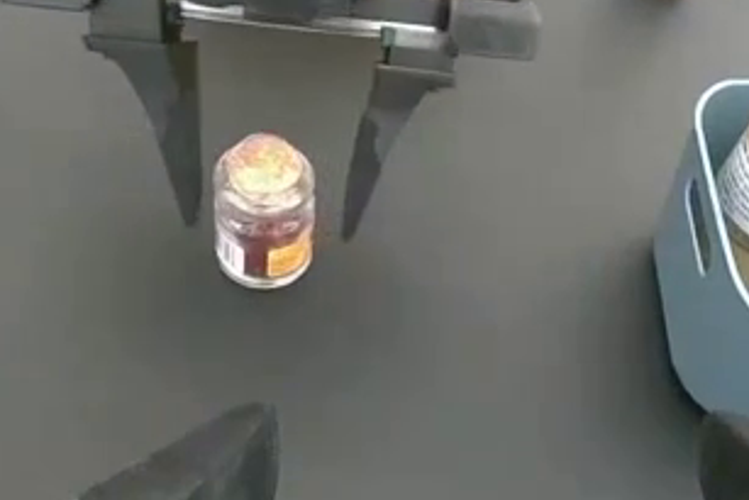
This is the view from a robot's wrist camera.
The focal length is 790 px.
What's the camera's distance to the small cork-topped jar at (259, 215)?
30.3 centimeters
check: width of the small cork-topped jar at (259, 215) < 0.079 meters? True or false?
true
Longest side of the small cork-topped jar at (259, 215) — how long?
6.5 centimeters
